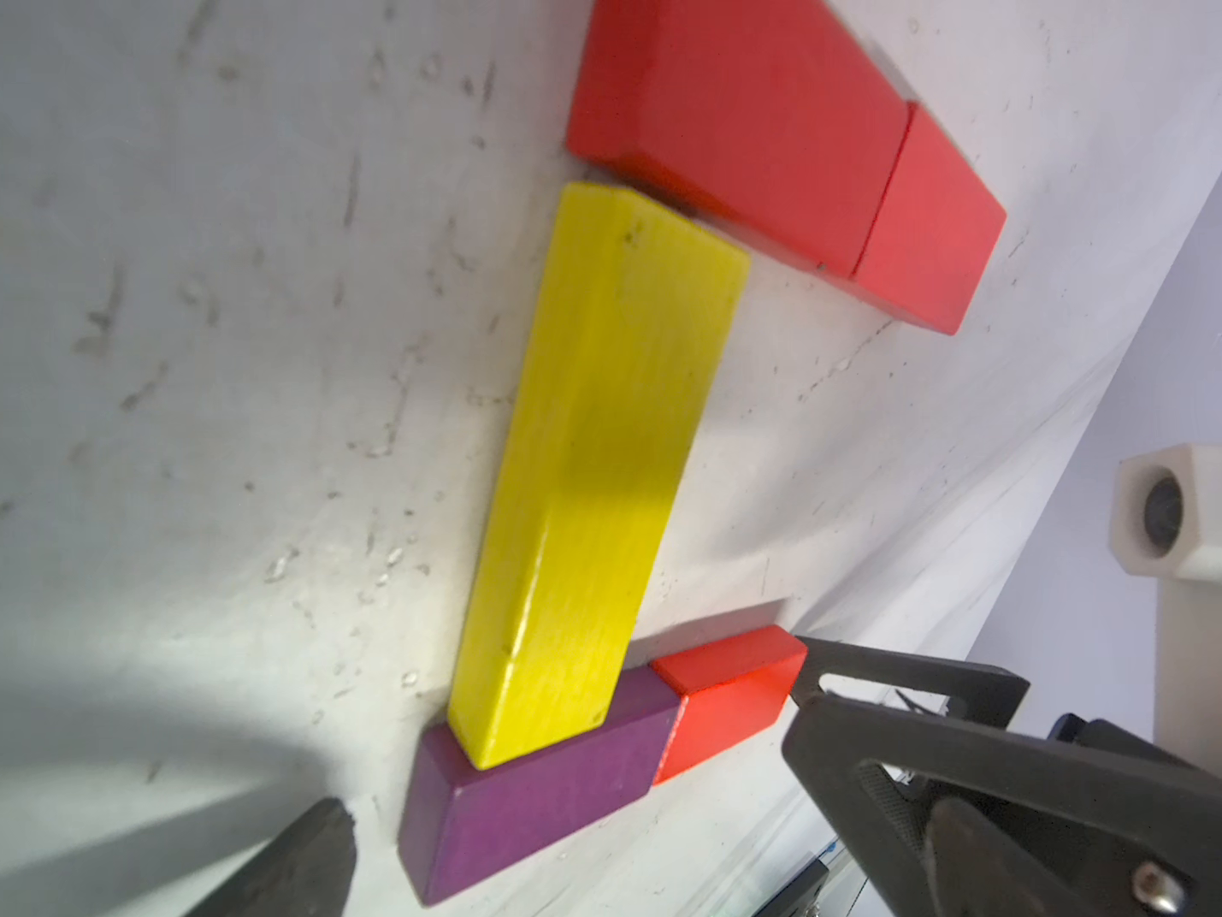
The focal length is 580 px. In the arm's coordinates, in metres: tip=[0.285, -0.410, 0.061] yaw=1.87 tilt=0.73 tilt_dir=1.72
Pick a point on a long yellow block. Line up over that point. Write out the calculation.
Long yellow block: pixel (646, 280)
Spot straight below the gripper: (561, 730)
Offset right in the picture ≈ 0.020 m
Offset up in the picture ≈ 0.075 m
Picture right, in the arm's axes = (cos(yaw), sin(yaw)) = (cos(1.87), sin(1.87)) = (-0.295, 0.956)
Picture up, in the arm's axes = (-sin(yaw), cos(yaw)) = (-0.956, -0.295)
Move = offset right × picture right + offset up × picture up = 0.020 × (-0.295, 0.956) + 0.075 × (-0.956, -0.295) = (-0.078, -0.003) m
Goal = tip + move = (0.285, -0.410) + (-0.078, -0.003) = (0.207, -0.413) m
Length of the move = √((-0.078)² + (-0.003)²) = 0.078 m
Lined up before moving (within 0.02 m)? 0.078 ≥ 0.02, so no
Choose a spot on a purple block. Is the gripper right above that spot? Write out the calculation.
Purple block: pixel (481, 818)
Spot straight below the gripper: (561, 730)
Offset right in the picture ≈ -0.018 m
Offset up in the picture ≈ -0.009 m
Picture right, in the arm's axes = (cos(yaw), sin(yaw)) = (cos(1.87), sin(1.87)) = (-0.295, 0.956)
Picture up, in the arm's axes = (-sin(yaw), cos(yaw)) = (-0.956, -0.295)
Move = offset right × picture right + offset up × picture up = -0.018 × (-0.295, 0.956) + (-0.009) × (-0.956, -0.295) = (0.014, -0.015) m
Goal = tip + move = (0.285, -0.410) + (0.014, -0.015) = (0.299, -0.425) m
Length of the move = √(0.014² + (-0.015)²) = 0.021 m
Lined up (within 0.02 m)? 0.021 ≥ 0.02, so no
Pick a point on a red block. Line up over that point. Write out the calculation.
Red block: pixel (731, 678)
Spot straight below the gripper: (561, 730)
Offset right in the picture ≈ 0.052 m
Offset up in the picture ≈ -0.024 m, after correcting for the viewing angle (in raw pixels, the point is above the landing spot)
Picture right, in the arm's axes = (cos(yaw), sin(yaw)) = (cos(1.87), sin(1.87)) = (-0.295, 0.956)
Picture up, in the arm's axes = (-sin(yaw), cos(yaw)) = (-0.956, -0.295)
Move = offset right × picture right + offset up × picture up = 0.052 × (-0.295, 0.956) + (-0.024) × (-0.956, -0.295) = (0.008, 0.057) m
Goal = tip + move = (0.285, -0.410) + (0.008, 0.057) = (0.293, -0.353) m
Length of the move = √(0.008² + 0.057²) = 0.058 m
Lined up before moving (within 0.02 m)? 0.058 ≥ 0.02, so no
